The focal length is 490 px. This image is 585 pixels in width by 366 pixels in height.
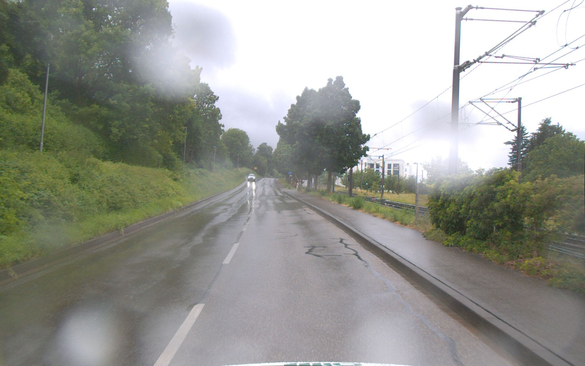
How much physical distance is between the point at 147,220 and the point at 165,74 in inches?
1146

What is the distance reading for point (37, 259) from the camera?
8.61m

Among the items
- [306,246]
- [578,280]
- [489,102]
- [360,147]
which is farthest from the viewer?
[360,147]

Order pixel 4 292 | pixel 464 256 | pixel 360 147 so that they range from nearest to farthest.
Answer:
1. pixel 4 292
2. pixel 464 256
3. pixel 360 147

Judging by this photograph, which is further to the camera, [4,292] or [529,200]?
[529,200]

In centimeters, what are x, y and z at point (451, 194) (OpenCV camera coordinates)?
(371, 33, 1189)

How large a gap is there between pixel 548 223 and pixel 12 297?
8.90 metres

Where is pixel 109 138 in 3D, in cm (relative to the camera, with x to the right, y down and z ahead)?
(-1485, -309, 3886)

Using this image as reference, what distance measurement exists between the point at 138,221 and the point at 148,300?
9.65 m

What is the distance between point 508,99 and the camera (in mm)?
29527

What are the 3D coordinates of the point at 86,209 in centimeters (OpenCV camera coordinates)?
(-573, 76, 1342)

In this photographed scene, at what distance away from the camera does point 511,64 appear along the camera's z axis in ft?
53.7

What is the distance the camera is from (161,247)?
1132cm

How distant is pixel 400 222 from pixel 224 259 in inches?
344

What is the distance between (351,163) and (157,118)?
1740 cm

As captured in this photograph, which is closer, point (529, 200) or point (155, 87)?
point (529, 200)

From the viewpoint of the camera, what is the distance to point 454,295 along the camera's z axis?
20.5ft

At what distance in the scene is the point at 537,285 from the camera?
6733 millimetres

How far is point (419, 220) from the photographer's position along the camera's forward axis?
621 inches

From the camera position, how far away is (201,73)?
47786 millimetres

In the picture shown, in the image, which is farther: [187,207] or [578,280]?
[187,207]

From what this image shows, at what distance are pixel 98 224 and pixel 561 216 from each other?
33.9 ft

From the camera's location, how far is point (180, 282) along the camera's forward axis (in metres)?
7.60
